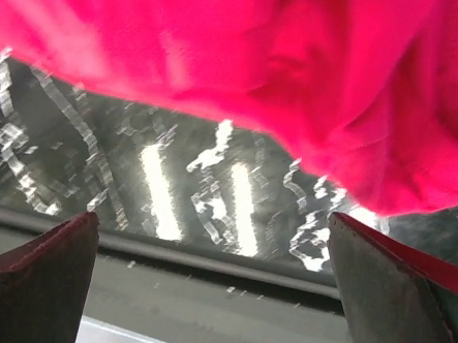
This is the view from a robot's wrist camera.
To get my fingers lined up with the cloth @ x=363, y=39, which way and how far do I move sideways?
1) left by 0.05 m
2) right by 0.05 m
2) right by 0.05 m

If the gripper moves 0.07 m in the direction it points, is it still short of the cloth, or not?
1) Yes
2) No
2) No

